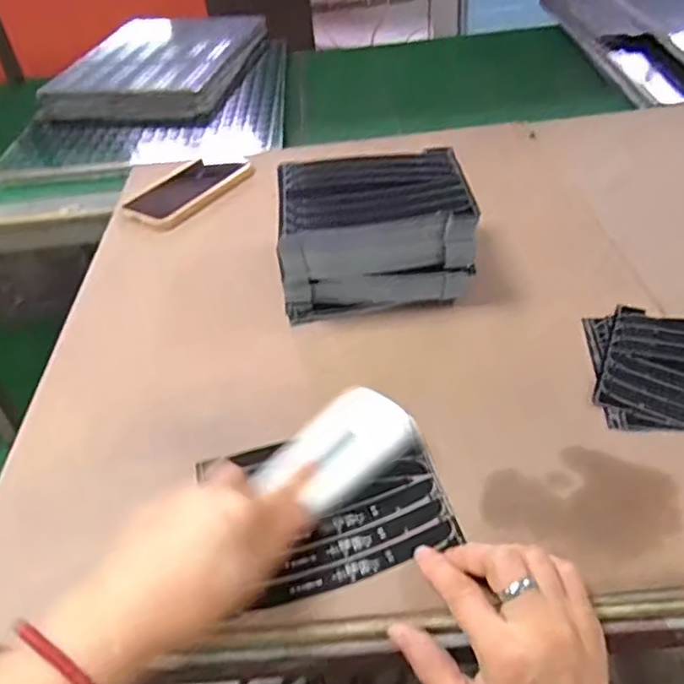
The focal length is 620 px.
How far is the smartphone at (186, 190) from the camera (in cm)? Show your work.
Opposite edges: (143, 224), (246, 160)
Physical size across the view ≈ 14.6 cm
Size in the image = √((246 - 143)² + (224 - 160)²) = 121 px
Distance from the camera = focal length × physical size / size in the image = 620 × 14.6 / 121 = 74.8 cm
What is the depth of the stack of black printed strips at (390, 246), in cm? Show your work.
Opposite edges: (277, 235), (475, 235)
Physical size across the view ≈ 18.1 cm
Size in the image = 475 - 277 = 198 px
Distance from the camera = focal length × physical size / size in the image = 620 × 18.1 / 198 = 56.7 cm
